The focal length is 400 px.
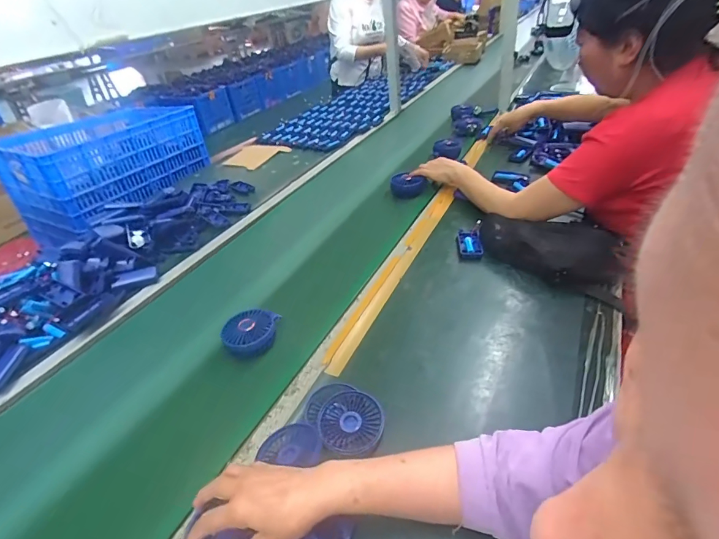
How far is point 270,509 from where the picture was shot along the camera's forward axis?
38.3 centimetres

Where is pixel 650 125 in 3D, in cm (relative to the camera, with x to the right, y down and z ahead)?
(47.0, -23.3, 64.2)

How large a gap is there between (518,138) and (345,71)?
1.127m

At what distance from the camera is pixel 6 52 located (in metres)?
0.251

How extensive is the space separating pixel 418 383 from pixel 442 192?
567 mm

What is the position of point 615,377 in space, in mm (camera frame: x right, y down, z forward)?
(370, 157, 574)

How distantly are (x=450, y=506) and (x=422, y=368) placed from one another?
0.225 m

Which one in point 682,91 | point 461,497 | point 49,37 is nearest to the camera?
point 49,37

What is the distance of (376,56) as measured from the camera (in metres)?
1.893

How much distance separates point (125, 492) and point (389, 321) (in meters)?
0.483

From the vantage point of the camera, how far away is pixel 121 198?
144.8 centimetres

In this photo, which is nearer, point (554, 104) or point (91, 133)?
point (554, 104)

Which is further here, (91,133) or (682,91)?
(91,133)

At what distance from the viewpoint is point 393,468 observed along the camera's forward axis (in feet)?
1.358

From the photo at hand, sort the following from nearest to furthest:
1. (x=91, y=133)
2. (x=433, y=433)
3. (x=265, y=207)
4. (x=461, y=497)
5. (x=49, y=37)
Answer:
(x=49, y=37), (x=461, y=497), (x=433, y=433), (x=265, y=207), (x=91, y=133)

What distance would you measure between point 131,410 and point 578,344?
0.733m

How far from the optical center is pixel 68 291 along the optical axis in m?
0.766

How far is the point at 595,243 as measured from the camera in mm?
732

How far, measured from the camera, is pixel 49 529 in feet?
1.752

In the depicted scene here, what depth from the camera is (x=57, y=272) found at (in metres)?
0.784

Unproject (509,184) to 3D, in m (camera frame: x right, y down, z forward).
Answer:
(0.385, -0.219, 1.016)

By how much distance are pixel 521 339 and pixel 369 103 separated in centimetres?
135.4

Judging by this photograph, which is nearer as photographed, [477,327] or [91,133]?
[477,327]
